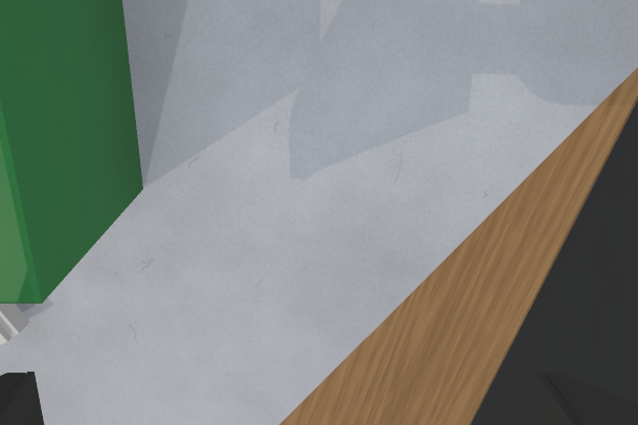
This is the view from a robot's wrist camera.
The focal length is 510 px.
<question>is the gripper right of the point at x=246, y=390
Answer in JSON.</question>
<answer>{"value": true}</answer>
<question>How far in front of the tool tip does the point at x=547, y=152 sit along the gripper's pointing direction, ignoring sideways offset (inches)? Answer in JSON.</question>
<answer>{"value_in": 2.4}</answer>
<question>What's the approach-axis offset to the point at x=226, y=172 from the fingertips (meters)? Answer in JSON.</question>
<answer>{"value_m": 0.063}</answer>
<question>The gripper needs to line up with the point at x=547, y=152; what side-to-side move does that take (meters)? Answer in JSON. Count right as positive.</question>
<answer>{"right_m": 0.076}</answer>
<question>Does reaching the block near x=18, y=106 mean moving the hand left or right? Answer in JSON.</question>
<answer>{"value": "left"}</answer>
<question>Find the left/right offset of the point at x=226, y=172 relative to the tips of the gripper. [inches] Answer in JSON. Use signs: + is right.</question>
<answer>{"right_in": -0.7}</answer>
